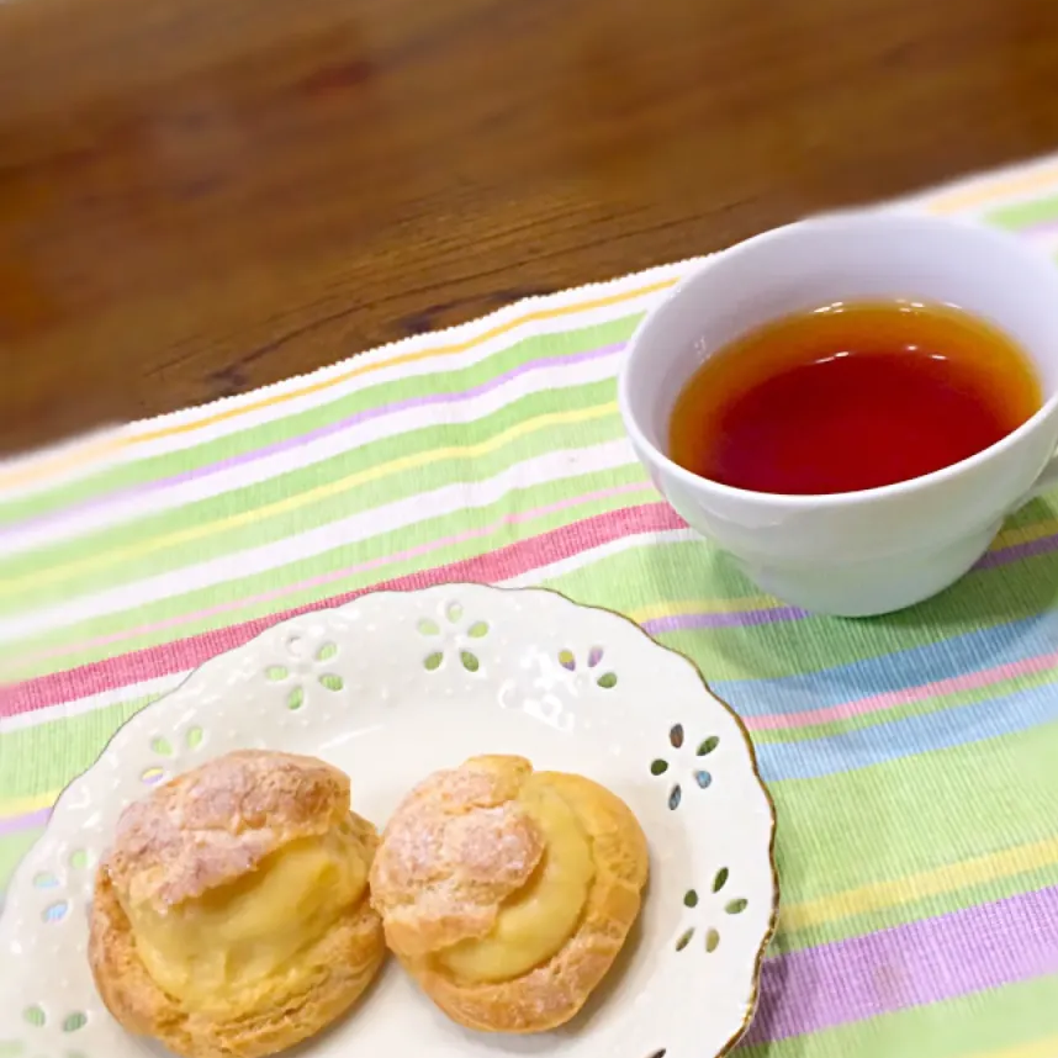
Query: width of the golden brown pastry at (236, 909)? Use cm.
Result: Approximately 7.0 cm
Query: What's the end-to-end length of the amber tea liquid at (852, 398)? Use cm.
Result: Approximately 8.8 cm
Query: What's the span of the pastry cream filling at (252, 921) along its longest direction? Use cm.
Result: Approximately 5.4 cm
Query: Distance, the golden brown pastry at (236, 909) to the amber tea liquid at (852, 398)? Use cm.
Result: Approximately 18.8 cm
